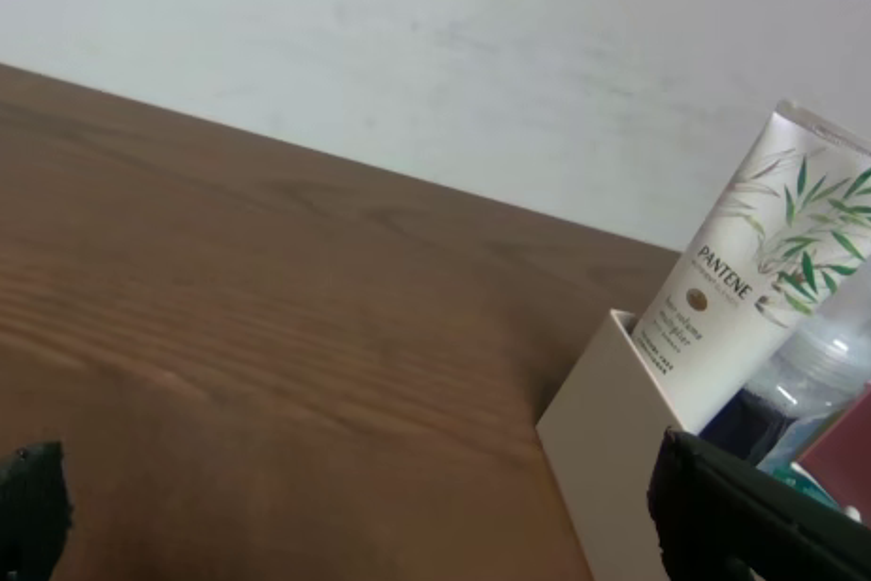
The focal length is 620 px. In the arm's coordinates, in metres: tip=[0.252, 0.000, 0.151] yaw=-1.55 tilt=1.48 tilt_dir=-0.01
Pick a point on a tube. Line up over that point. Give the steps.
Tube: at (768, 232)
Spot straight below the gripper: below the image
Gap right in the image ≈ 0.176 m
Gap up in the image ≈ 0.151 m
Image right, in the arm's axes = (cos(yaw), sin(yaw)) = (cos(-1.55), sin(-1.55)) = (0.021, -1.000)
Image up, in the arm's axes = (-sin(yaw), cos(yaw)) = (1.000, 0.021)
Move = gap right × image right + gap up × image up = 0.176 × (0.021, -1.000) + 0.151 × (1.000, 0.021) = (0.155, -0.173) m
Target = tip + move = (0.252, 0.000) + (0.155, -0.173) = (0.407, -0.173) m
Length of the move = √(0.155² + (-0.173)²) = 0.232 m
Lined up before moving (within 0.02 m)? 0.232 ≥ 0.02, so no
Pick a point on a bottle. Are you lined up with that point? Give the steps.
Bottle: at (843, 355)
Spot straight below the gripper: below the image
Gap right in the image ≈ 0.246 m
Gap up in the image ≈ 0.147 m
Image right, in the arm's axes = (cos(yaw), sin(yaw)) = (cos(-1.55), sin(-1.55)) = (0.021, -1.000)
Image up, in the arm's axes = (-sin(yaw), cos(yaw)) = (1.000, 0.021)
Move = gap right × image right + gap up × image up = 0.246 × (0.021, -1.000) + 0.147 × (1.000, 0.021) = (0.152, -0.243) m
Target = tip + move = (0.252, 0.000) + (0.152, -0.243) = (0.404, -0.243) m
Length of the move = √(0.152² + (-0.243)²) = 0.287 m
Lined up (within 0.02 m)? 0.287 ≥ 0.02, so no
